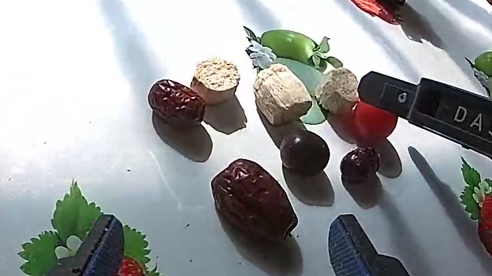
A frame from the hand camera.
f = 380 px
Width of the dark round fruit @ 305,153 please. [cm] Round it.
Width-wise, the dark round fruit @ 305,153 comes in at 3 centimeters.

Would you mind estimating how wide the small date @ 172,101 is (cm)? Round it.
The span of the small date @ 172,101 from edge to edge is 2 centimeters.

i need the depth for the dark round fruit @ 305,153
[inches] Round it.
The camera is separated from the dark round fruit @ 305,153 by 8 inches.

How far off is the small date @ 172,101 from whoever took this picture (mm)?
The distance between the lens and the small date @ 172,101 is 191 millimeters.

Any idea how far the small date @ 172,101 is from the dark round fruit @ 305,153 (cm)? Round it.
The actual distance between the small date @ 172,101 and the dark round fruit @ 305,153 is close to 7 centimeters.

